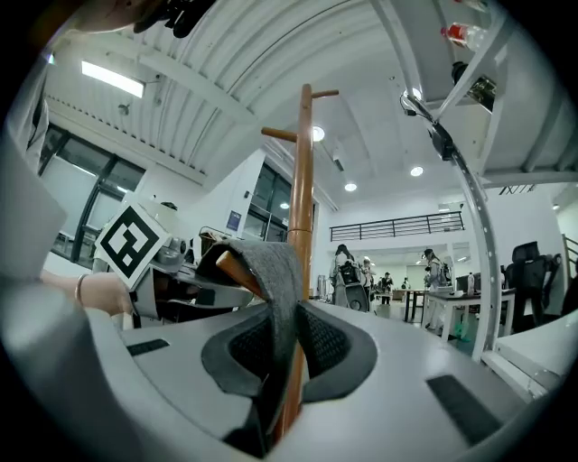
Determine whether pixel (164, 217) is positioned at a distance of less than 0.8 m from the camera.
No
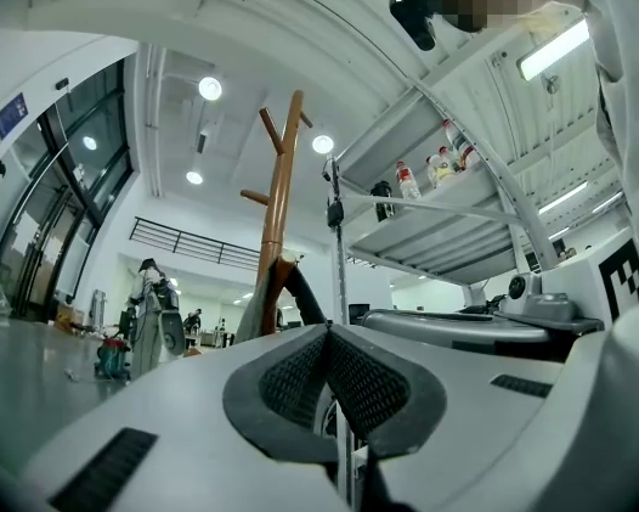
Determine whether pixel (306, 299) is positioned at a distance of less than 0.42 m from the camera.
Yes
